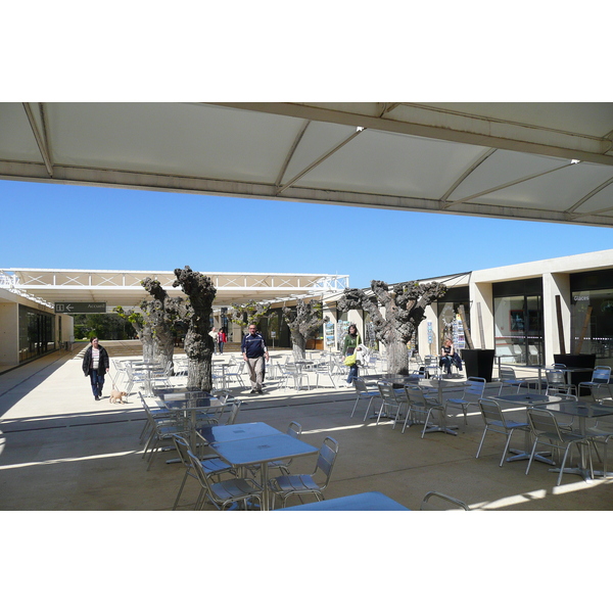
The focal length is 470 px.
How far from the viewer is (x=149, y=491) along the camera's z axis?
14.6ft

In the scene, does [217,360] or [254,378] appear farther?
[217,360]

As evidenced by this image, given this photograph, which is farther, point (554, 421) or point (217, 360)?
point (217, 360)

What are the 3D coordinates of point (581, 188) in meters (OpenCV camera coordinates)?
(3.51, -1.50, 5.95)

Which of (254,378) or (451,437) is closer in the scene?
(451,437)

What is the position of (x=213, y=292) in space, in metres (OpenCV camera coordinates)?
(-1.83, -0.27, 9.11)

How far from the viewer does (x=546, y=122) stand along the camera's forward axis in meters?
3.85

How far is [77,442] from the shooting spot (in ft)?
21.5

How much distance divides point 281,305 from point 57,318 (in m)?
17.2

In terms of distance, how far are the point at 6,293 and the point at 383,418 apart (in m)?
16.3

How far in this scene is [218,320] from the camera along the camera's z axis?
38.4m

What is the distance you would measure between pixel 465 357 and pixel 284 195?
29.7ft

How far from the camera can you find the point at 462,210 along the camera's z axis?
20.2ft

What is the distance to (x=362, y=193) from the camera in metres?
5.62

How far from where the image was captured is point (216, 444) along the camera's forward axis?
143 inches

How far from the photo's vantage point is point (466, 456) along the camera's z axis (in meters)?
5.62

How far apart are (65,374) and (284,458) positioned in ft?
50.7

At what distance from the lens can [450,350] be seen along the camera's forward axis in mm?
13469

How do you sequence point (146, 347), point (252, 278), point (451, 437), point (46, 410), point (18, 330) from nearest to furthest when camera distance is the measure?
1. point (451, 437)
2. point (46, 410)
3. point (146, 347)
4. point (18, 330)
5. point (252, 278)

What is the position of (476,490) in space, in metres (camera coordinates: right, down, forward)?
(1.57, 1.71, 4.32)

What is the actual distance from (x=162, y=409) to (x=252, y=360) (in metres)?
4.42

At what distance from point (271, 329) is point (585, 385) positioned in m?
26.6

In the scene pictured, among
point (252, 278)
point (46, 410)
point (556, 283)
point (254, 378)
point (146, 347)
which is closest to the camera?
point (46, 410)
